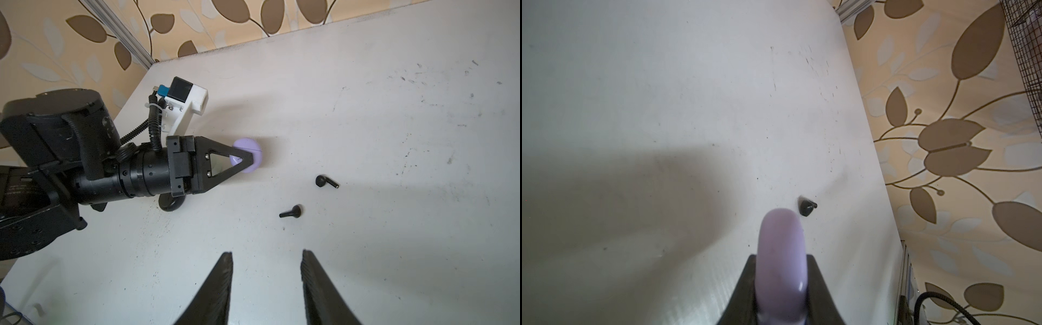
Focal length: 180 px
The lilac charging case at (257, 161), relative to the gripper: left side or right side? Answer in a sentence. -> The lilac charging case at (257, 161) lies to the gripper's left.
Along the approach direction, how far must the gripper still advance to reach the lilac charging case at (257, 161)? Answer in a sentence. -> To be level with the lilac charging case at (257, 161), the gripper must still advance 18.9 cm.
